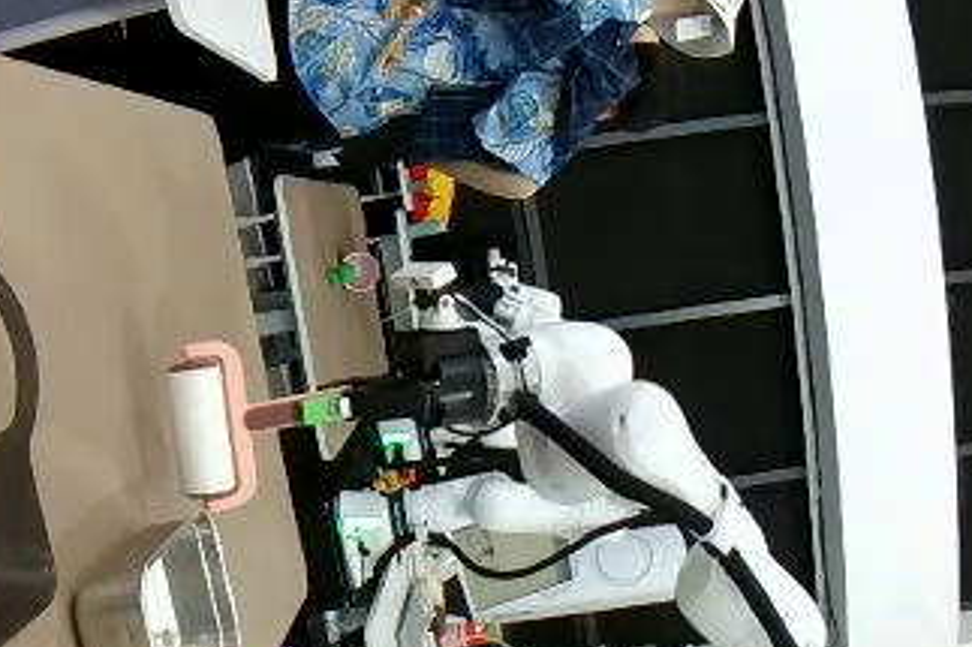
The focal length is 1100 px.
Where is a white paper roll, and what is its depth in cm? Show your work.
Pixel: (203, 419)
Endpoints: (195, 369), (210, 494)
Size in pixels = sqrt((210 - 195)^2 + (494 - 369)^2) = 126 px
True size ≈ 9.7 cm
Depth = focal length * true size / size in pixels = 1100 * 9.7 / 126 = 84.7 cm
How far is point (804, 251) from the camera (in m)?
4.63
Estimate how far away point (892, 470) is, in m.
4.74
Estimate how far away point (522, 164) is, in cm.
196.8
